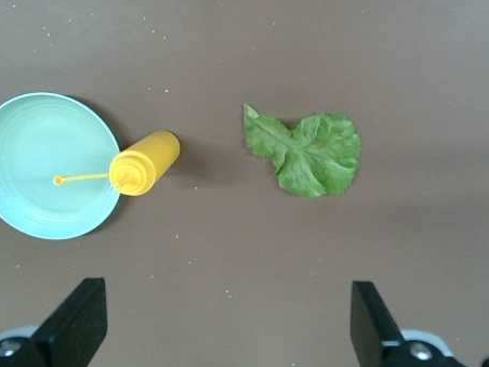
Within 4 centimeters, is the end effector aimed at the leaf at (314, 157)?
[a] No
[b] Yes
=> a
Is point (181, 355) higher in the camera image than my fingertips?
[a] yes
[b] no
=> b
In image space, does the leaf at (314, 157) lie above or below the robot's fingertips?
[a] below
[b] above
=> b
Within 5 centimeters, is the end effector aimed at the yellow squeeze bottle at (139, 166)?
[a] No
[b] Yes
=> a
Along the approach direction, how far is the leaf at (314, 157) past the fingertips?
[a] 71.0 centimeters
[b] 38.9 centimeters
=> b
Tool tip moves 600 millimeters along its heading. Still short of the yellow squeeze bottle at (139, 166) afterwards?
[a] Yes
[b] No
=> b
